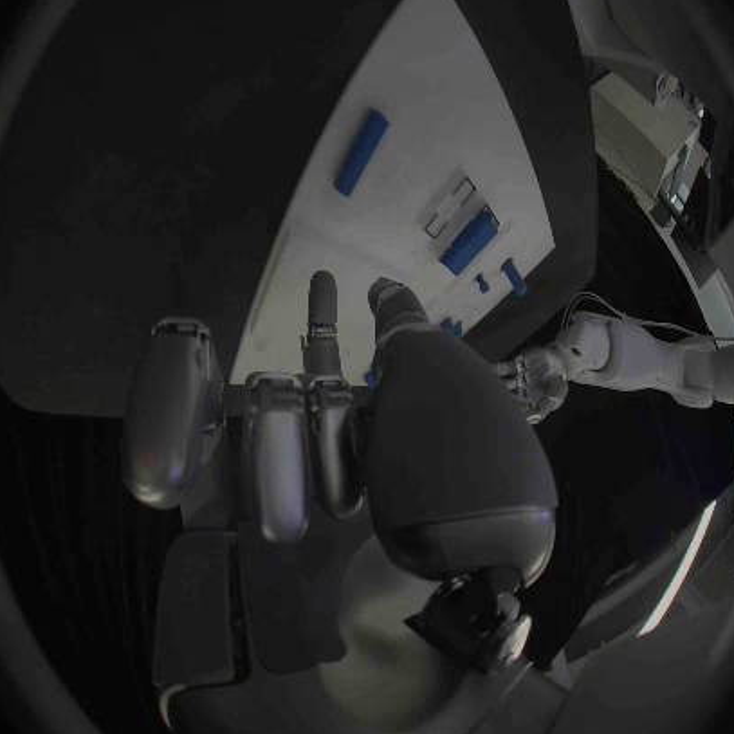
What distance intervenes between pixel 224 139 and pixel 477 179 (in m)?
0.21

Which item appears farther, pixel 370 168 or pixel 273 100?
pixel 370 168

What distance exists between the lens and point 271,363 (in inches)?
12.20

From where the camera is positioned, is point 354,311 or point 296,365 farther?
point 296,365

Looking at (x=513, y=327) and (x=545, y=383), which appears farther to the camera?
(x=513, y=327)

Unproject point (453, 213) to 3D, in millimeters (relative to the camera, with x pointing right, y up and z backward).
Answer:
(84, 117, -207)

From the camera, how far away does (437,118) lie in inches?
5.36

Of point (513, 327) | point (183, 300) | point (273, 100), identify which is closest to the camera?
point (273, 100)

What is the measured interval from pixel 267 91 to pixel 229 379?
0.28 m

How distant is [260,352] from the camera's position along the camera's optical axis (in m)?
0.29

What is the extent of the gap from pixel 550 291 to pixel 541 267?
15.1cm

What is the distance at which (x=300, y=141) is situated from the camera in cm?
12.6

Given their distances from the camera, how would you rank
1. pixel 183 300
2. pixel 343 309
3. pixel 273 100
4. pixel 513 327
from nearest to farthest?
pixel 273 100 < pixel 183 300 < pixel 343 309 < pixel 513 327

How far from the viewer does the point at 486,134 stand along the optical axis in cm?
15.3

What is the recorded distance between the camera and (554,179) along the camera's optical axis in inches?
8.40

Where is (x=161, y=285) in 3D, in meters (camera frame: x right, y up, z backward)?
(-0.180, 0.054, -0.161)

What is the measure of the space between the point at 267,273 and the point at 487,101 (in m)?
0.22

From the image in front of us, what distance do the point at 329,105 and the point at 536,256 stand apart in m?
0.38

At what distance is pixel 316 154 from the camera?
0.442ft

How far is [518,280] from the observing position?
290 mm

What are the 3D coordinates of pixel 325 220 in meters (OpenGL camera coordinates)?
(-0.033, 0.092, -0.176)

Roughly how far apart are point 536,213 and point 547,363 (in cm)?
20.7

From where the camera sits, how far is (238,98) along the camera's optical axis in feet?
0.30
